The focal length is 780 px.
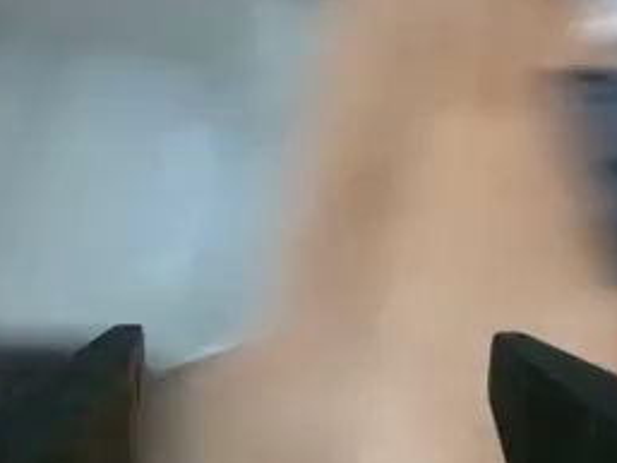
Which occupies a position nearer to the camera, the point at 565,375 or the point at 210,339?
the point at 565,375

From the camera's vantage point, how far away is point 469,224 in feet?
1.08

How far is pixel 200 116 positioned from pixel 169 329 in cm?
9.1

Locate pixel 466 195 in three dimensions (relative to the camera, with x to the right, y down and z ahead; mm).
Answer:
(66, -15, 334)

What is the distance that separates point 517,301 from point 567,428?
0.24 meters

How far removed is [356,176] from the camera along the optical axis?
1.078 ft

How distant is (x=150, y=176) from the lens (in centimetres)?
31.3

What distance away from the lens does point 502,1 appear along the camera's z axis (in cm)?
36.4

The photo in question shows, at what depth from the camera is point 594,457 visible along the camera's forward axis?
0.271ft

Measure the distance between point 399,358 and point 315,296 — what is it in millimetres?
41

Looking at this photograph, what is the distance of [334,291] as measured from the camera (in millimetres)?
313

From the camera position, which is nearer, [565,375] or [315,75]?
[565,375]

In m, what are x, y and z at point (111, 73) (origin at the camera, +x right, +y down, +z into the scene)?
(-0.083, -0.067, 0.322)

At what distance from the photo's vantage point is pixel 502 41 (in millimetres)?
358

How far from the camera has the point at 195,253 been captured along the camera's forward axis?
1.007 ft

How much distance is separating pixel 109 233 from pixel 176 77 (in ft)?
0.24

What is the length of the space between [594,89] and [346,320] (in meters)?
0.15

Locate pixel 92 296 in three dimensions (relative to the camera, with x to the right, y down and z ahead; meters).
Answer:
(-0.084, 0.025, 0.294)

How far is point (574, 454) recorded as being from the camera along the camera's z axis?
0.09 m

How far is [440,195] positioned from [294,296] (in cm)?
7.7
